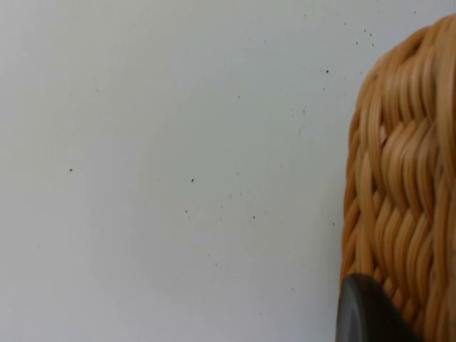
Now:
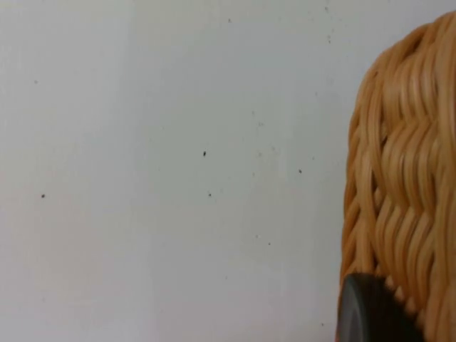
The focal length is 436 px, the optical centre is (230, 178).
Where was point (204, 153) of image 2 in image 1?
[192, 180]
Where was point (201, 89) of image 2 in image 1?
[206, 135]
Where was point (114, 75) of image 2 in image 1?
[152, 104]
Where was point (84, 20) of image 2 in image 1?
[146, 62]
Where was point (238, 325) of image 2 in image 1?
[172, 317]
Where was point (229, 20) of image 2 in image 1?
[240, 97]
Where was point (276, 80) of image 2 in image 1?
[258, 147]
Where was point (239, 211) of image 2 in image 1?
[202, 229]
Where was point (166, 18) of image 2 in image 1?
[199, 81]
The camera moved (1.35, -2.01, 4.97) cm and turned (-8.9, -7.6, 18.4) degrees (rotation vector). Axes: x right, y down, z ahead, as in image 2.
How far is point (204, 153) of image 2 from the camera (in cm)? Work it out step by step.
In image 1: (192, 180)
Lens distortion: small
With the camera's turn undone = (192, 180) rotated by (8.9, 7.6, -18.4) degrees = (241, 116)
Parallax in x = 241 - 204 = 37 px
Pixels from centre = 241 - 230 = 11 px
Depth = (focal length * move right - pixels from centre * move ahead) / parallax = (436 * 1.35 - 11 * 4.97) / 37 = (588.6 - 54.67) / 37 = 533.93 / 37 = 14.4 cm
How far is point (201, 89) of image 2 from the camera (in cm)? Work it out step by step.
In image 1: (206, 135)
Lens distortion: small
With the camera's turn undone = (206, 135) rotated by (8.9, 7.6, -18.4) degrees = (239, 67)
Parallax in x = 239 - 201 = 38 px
Pixels from centre = 239 - 230 = 9 px
Depth = (focal length * move right - pixels from centre * move ahead) / parallax = (436 * 1.35 - 9 * 4.97) / 38 = (588.6 - 44.73) / 38 = 543.87 / 38 = 14.3 cm
